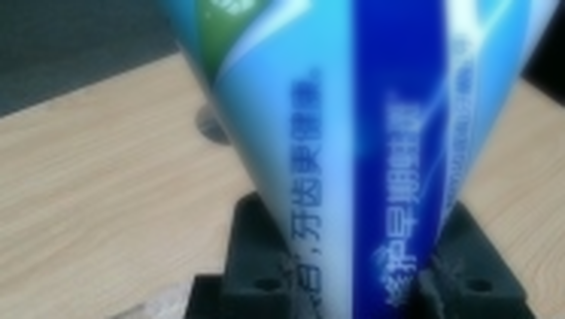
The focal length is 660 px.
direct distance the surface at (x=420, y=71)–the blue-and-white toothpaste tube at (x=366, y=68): 0.007 m
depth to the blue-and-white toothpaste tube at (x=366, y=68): 0.081 m
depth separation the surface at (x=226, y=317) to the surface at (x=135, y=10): 1.579 m
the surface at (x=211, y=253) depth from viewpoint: 0.397 m
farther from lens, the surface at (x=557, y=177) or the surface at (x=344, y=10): the surface at (x=557, y=177)
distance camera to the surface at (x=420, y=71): 0.081 m
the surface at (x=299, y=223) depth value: 0.086 m
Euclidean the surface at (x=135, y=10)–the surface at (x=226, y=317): 1.663 m
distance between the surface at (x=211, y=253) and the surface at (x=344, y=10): 0.331 m
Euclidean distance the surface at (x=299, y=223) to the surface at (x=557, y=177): 0.454 m
